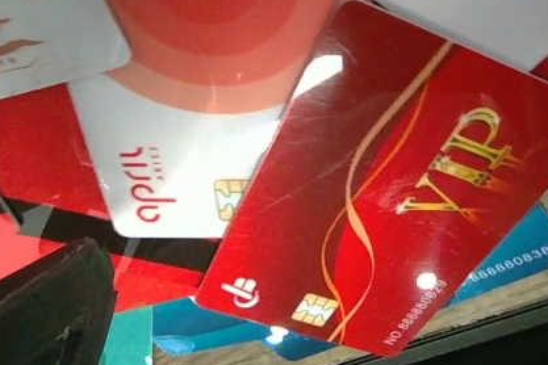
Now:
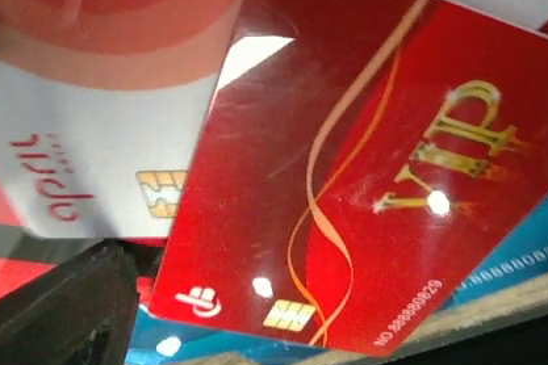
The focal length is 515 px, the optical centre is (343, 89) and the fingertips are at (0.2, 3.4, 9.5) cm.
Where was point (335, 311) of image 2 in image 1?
[354, 307]
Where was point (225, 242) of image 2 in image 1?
[271, 237]
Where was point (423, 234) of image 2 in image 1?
[435, 235]
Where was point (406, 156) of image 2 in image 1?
[426, 166]
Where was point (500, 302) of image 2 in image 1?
[493, 302]
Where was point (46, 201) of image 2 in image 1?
[136, 204]
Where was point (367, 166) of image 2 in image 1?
[395, 173]
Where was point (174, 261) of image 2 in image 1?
[229, 255]
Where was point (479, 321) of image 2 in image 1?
[475, 319]
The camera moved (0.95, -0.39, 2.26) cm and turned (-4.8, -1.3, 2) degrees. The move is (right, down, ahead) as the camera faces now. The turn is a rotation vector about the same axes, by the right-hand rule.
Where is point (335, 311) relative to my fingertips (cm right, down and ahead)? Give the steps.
In image 1: (354, 307)
Lens distortion: small
Corrected for the turn = (354, 307) rotated by (4.8, 1.3, -2) degrees = (372, 257)
Shift in y = 257 - 311 = -54 px
Pixels from centre = 257 - 89 = 168 px
Depth = (focal length * move down - pixels from centre * move ahead) / shift = (515 * (-0.39) - 168 * 2.26) / (-54) = (-200.85 - 379.68) / (-54) = -580.53 / (-54) = 10.8 cm
Right of the camera = (x - centre x) * depth / focal length = (335 - 343) * 10.8 / 515 = -0.2 cm
Down from the camera = (y - centre y) * depth / focal length = (311 - 89) * 10.8 / 515 = 4.7 cm
From the fingertips = (right, down, depth) - fingertips = (-0.2, 4.7, 10.8) - (0.2, 3.4, 9.5) = (-0.4, 1.3, 1.3) cm
Is that point where the fingertips would close? maybe
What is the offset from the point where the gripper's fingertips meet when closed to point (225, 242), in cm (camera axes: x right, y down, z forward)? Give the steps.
In image 1: (271, 237)
Lens distortion: small
Corrected for the turn = (271, 237) rotated by (4.8, 1.3, -2) degrees = (289, 193)
Shift in x = 289 - 225 = 64 px
Pixels from centre = 289 - 343 = -54 px
Depth = (focal length * move right - pixels from centre * move ahead) / shift = (515 * 0.95 - (-54) * 2.26) / 64 = (489.25 - (-122.04)) / 64 = 611.29 / 64 = 9.6 cm
Right of the camera = (x - centre x) * depth / focal length = (225 - 343) * 9.6 / 515 = -2.2 cm
Down from the camera = (y - centre y) * depth / focal length = (242 - 89) * 9.6 / 515 = 2.9 cm
From the fingertips = (right, down, depth) - fingertips = (-2.2, 2.9, 9.6) - (0.2, 3.4, 9.5) = (-2.4, -0.5, 0.1) cm
Is that point where the fingertips would close? maybe
